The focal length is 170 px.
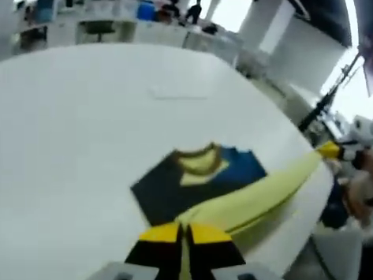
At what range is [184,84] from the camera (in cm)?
62.8

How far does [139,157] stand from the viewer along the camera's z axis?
332 mm

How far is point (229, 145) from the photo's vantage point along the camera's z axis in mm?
460

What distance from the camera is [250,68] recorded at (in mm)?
3149

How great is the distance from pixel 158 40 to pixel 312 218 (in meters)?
2.489

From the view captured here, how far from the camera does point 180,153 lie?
35.9cm

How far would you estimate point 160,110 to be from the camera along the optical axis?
0.462m

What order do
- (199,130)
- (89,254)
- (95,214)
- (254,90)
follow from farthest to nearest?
(254,90) → (199,130) → (95,214) → (89,254)

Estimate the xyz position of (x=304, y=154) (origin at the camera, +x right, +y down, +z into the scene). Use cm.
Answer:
(52.6, 5.2, 61.6)

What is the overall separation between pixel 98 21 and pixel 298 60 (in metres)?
4.779

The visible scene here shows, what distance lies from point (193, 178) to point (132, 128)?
181 mm

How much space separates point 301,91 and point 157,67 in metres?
2.602

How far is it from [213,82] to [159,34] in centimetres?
181.0

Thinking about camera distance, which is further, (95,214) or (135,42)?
(135,42)

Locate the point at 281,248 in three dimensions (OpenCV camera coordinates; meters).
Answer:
(0.219, 0.241, 0.276)

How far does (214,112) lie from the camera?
1.828ft

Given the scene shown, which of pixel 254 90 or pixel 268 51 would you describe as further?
pixel 268 51

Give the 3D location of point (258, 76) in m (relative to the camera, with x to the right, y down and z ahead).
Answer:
(1.515, -1.360, 3.162)

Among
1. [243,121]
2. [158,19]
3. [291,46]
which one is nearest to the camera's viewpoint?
[243,121]

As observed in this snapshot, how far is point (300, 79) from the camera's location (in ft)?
12.012

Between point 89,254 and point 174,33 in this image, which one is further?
point 174,33

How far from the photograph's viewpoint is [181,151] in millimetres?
364

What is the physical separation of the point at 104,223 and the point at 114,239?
32mm
